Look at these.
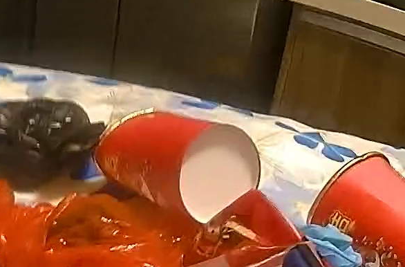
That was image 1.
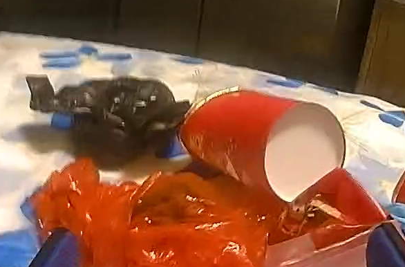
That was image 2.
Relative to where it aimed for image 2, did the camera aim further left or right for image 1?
right
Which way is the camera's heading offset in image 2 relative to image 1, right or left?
left
